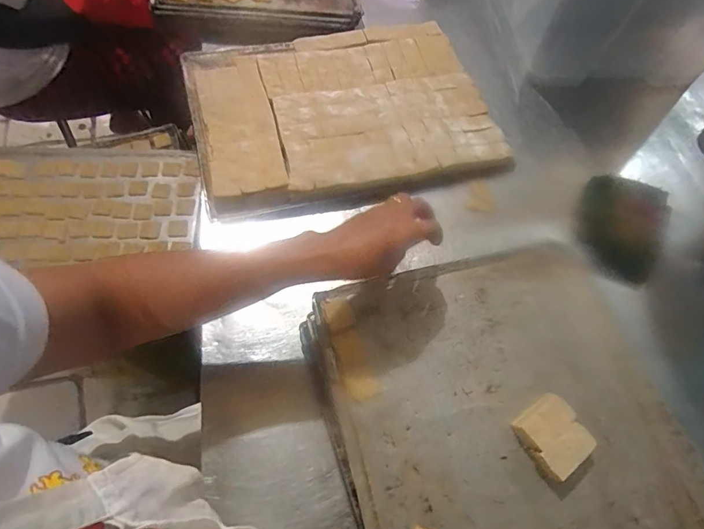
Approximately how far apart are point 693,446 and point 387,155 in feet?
1.602

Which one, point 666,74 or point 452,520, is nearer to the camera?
point 452,520

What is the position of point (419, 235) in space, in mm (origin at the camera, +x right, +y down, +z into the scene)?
(66, -28, 411)

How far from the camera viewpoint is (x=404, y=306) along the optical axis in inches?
19.62

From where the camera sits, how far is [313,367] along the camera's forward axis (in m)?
0.467

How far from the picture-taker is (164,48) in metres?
1.017

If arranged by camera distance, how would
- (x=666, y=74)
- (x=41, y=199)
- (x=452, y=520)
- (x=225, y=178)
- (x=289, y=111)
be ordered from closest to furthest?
(x=452, y=520) < (x=225, y=178) < (x=289, y=111) < (x=666, y=74) < (x=41, y=199)

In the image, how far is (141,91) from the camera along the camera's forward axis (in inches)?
43.13

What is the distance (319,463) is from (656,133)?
27.46 inches

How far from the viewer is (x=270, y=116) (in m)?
0.617

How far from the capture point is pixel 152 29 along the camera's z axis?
3.166 feet

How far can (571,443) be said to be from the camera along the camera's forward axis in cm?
41.5

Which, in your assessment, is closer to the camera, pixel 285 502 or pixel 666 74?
pixel 285 502

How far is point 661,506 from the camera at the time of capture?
41.1 cm

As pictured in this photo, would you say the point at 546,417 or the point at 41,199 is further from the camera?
the point at 41,199

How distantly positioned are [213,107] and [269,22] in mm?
204

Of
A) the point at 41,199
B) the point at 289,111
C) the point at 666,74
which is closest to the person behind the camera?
the point at 289,111

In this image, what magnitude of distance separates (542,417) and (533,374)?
5.6 centimetres

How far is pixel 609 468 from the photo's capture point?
427mm

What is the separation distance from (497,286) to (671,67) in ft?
1.737

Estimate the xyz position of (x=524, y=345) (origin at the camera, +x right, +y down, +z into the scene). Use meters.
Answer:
(0.197, 0.092, 0.485)

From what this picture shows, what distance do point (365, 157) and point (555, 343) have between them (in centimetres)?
34.3

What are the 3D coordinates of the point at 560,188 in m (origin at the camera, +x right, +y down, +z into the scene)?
(0.311, -0.114, 0.634)
